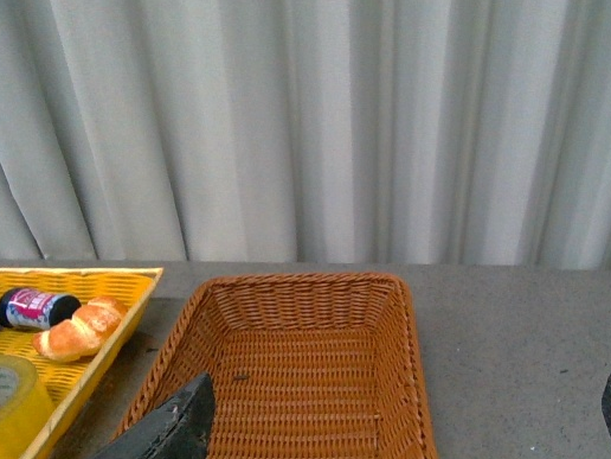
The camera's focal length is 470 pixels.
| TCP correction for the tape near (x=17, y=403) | Left: 29.2 centimeters, down: 21.2 centimeters |
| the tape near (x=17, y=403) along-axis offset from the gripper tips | 20.5 centimeters |
